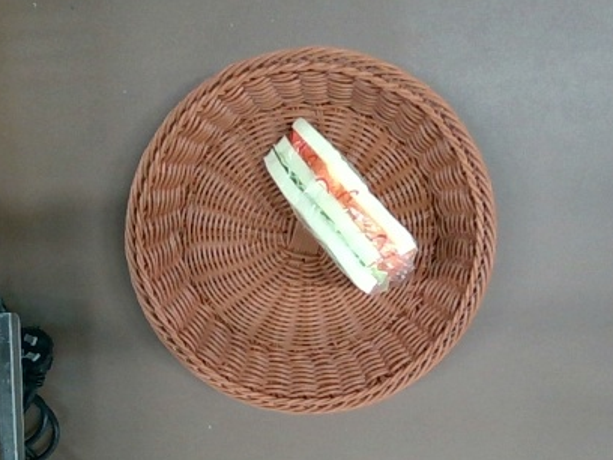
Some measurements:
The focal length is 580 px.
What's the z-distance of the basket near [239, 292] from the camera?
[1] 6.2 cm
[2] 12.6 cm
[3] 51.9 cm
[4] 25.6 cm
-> [3] 51.9 cm
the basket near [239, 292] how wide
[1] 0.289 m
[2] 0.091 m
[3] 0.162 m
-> [1] 0.289 m
